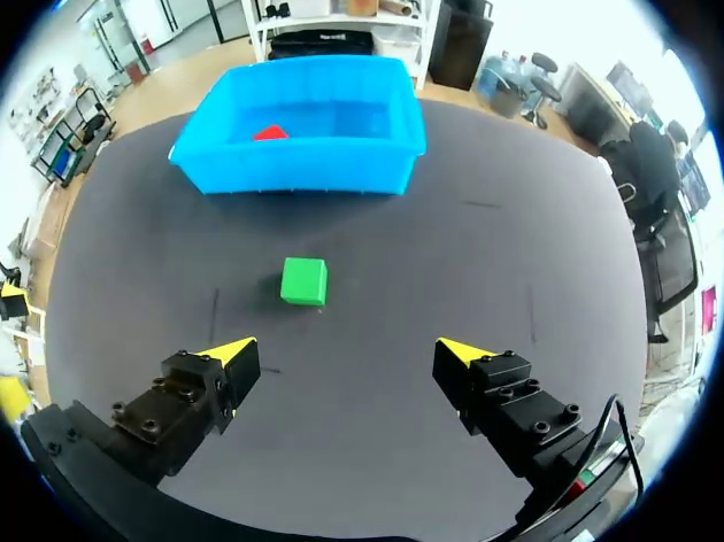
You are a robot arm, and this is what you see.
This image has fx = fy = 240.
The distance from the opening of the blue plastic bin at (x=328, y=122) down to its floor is 7.0 cm.
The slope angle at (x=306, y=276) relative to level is 4 deg.
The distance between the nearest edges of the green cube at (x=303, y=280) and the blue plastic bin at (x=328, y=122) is 7.3 cm.
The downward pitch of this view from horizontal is 73 deg.
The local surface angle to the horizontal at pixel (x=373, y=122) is 1 deg.
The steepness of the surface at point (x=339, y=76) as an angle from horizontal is 87 deg.
